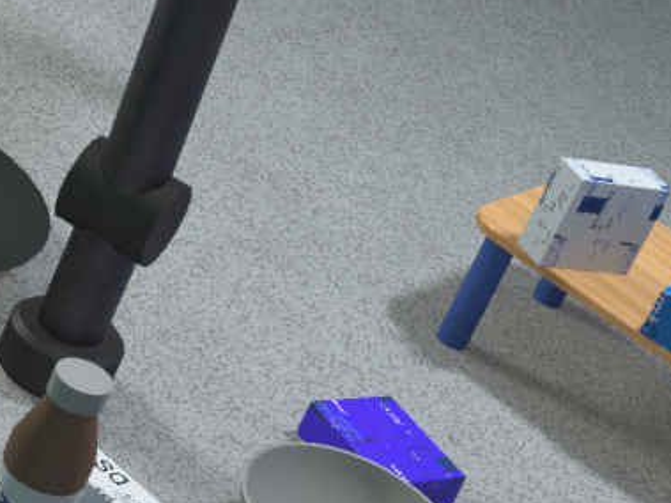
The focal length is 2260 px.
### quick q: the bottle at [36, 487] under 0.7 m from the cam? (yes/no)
no

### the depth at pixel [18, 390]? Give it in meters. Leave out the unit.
1.35

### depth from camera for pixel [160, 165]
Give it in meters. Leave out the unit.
1.29

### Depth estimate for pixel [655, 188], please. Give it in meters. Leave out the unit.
1.57

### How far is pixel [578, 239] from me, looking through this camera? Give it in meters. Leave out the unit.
1.56

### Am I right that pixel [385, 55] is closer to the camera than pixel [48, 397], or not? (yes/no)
no

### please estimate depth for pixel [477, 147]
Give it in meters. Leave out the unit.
1.97

